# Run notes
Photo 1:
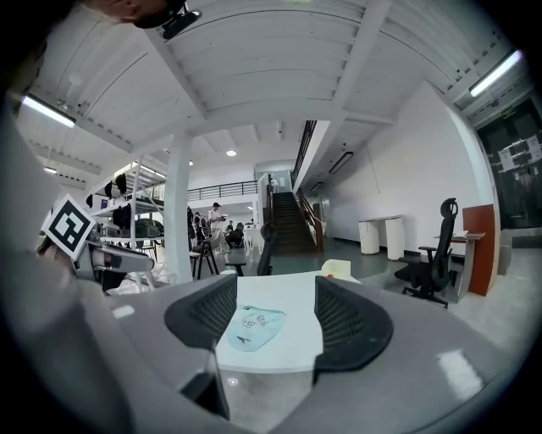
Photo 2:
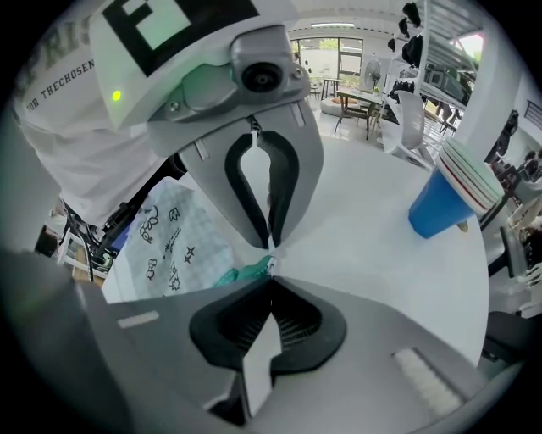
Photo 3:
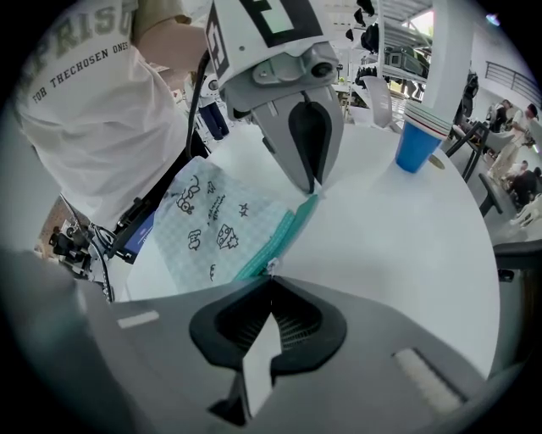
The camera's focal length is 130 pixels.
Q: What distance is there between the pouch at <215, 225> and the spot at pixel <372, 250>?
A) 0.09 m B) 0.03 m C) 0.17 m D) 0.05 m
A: C
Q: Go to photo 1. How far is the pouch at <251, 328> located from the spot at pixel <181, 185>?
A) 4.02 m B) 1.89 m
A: B
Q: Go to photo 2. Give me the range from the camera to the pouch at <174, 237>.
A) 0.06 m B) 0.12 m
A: B
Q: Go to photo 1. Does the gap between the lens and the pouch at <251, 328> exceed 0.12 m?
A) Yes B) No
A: A
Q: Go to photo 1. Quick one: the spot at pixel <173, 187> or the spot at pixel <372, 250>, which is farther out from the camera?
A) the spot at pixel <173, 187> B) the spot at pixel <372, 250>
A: B
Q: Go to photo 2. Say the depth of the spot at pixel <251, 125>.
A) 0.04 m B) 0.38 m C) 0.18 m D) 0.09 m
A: D
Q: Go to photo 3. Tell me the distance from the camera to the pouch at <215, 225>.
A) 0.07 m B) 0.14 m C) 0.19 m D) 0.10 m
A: B
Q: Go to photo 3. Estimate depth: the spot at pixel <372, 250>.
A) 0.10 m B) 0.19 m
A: A
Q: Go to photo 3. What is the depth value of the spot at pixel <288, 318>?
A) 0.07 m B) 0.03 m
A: A
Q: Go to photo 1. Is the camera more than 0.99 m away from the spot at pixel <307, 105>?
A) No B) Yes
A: B
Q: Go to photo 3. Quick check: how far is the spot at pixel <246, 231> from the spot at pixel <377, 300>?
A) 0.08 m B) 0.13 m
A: B
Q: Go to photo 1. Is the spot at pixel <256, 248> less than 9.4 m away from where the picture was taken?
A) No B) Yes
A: B
